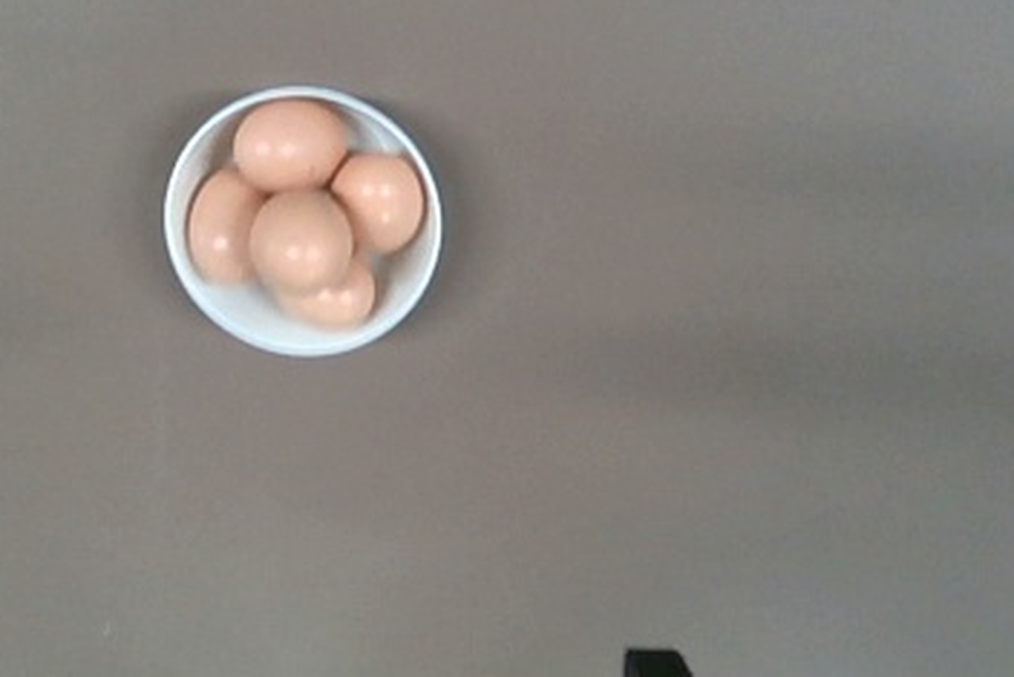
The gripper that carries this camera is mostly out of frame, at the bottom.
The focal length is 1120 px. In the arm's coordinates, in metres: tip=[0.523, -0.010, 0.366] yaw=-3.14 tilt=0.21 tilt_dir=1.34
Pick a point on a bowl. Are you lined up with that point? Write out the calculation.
Bowl: at (410, 292)
Going straight down, the gripper lands at: (382, 162)
Gap right in the picture ≈ 0.013 m
Gap up in the picture ≈ -0.057 m
Picture right, in the arm's axes = (cos(yaw), sin(yaw)) = (cos(-3.14), sin(-3.14)) = (-1.000, -0.002)
Picture up, in the arm's axes = (-sin(yaw), cos(yaw)) = (0.002, -1.000)
Move = gap right * picture right + gap up * picture up = 0.013 * (-1.000, -0.002) + (-0.057) * (0.002, -1.000) = (-0.013, 0.057) m
Goal = tip + move = (0.523, -0.010) + (-0.013, 0.057) = (0.510, 0.047) m
Length of the move = sqrt((-0.013)^2 + 0.057^2) = 0.058 m
Lined up (within 0.02 m)? 0.058 >= 0.02, so no
